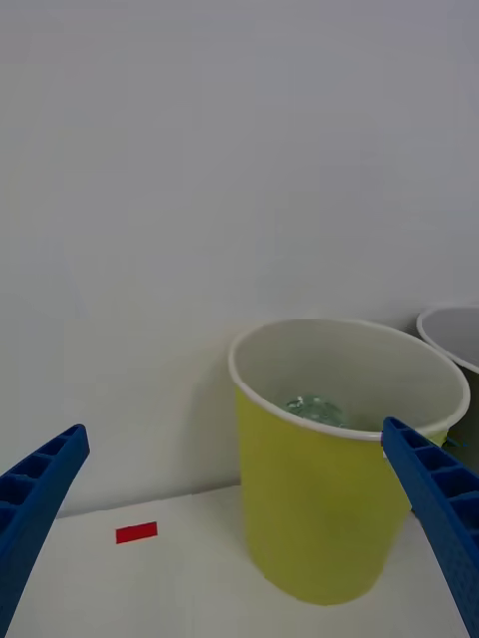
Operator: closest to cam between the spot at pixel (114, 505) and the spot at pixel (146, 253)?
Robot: the spot at pixel (146, 253)
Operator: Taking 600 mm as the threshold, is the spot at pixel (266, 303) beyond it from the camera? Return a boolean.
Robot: false
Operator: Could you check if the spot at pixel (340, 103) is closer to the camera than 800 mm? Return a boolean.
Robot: true
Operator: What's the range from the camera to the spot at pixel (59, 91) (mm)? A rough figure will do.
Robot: around 311 mm
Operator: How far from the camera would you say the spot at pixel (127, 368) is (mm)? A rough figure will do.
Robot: around 420 mm
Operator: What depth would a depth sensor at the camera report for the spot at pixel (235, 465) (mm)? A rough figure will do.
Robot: around 509 mm
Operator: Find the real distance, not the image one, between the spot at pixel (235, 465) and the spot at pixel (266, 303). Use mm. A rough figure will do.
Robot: around 224 mm
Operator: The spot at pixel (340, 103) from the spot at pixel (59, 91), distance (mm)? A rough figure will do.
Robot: around 251 mm
